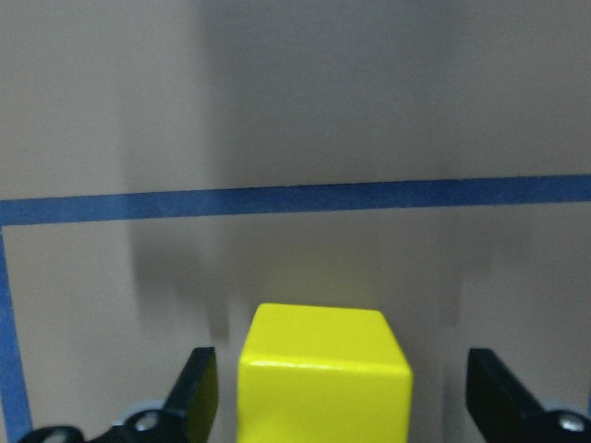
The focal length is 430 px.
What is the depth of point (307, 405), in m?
0.128
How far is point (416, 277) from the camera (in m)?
0.175
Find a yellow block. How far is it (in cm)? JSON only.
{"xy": [323, 378], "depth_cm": 12.7}
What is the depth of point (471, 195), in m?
0.170
